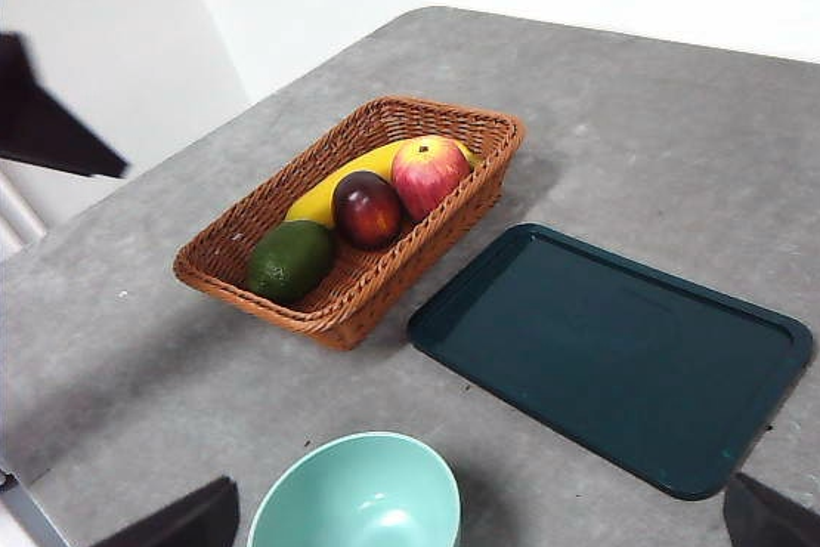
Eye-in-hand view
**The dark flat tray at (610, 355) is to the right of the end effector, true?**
yes

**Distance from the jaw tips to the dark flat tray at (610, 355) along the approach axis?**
33.7 centimeters

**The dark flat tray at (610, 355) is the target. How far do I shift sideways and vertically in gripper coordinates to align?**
9.3 centimeters to the right, 11.4 centimeters down

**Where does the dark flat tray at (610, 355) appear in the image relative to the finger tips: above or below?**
above

